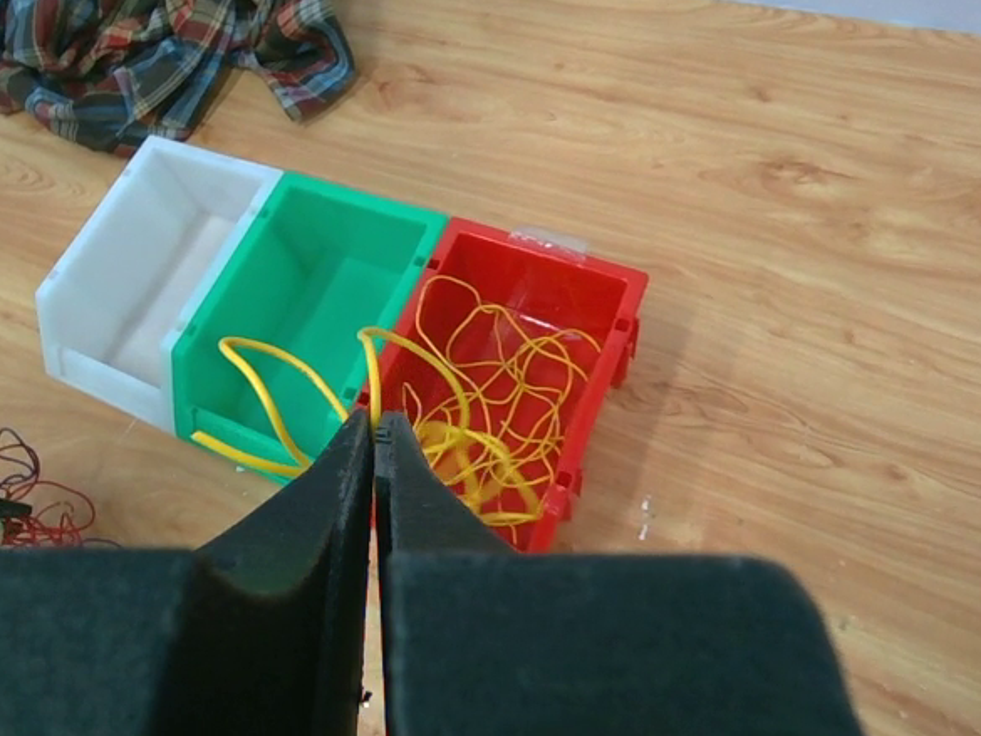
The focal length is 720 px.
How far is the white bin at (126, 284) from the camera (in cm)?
49.2
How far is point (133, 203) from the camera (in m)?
0.509
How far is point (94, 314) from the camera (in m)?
0.512
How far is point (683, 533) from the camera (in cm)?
39.9
